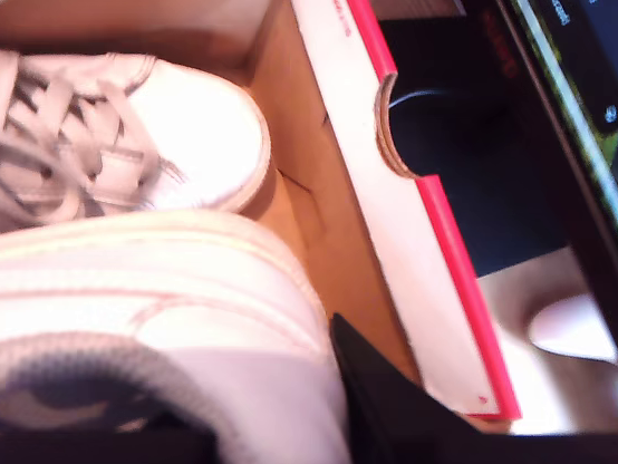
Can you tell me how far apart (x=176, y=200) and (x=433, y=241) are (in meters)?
0.109

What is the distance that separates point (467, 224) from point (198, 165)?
0.616 feet

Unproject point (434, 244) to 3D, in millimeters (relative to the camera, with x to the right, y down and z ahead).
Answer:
(44, 4, 180)

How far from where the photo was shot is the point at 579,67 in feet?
0.649

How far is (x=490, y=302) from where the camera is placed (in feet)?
1.065

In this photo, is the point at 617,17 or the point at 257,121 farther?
the point at 257,121

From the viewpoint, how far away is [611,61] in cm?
18.8

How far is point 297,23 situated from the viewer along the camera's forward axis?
0.230m

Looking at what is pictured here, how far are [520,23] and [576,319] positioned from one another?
7.28 inches

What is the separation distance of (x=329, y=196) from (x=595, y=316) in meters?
0.187

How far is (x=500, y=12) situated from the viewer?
218 millimetres

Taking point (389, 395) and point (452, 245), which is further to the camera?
point (452, 245)

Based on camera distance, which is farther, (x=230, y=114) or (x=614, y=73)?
(x=230, y=114)

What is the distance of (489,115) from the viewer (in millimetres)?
371

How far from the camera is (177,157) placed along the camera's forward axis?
219 millimetres

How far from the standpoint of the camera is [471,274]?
174 mm

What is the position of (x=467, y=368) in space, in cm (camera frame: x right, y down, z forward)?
(5.5, 4.7, 17.8)

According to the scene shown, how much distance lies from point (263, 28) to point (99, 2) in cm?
8.1

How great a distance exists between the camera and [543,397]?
0.321 m

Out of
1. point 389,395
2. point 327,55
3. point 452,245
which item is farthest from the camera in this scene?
point 327,55

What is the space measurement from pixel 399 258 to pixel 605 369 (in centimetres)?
23.7

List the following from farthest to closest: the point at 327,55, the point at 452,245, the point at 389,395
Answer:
the point at 327,55 > the point at 452,245 > the point at 389,395

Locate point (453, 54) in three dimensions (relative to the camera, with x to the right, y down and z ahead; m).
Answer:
(0.107, -0.132, 0.377)
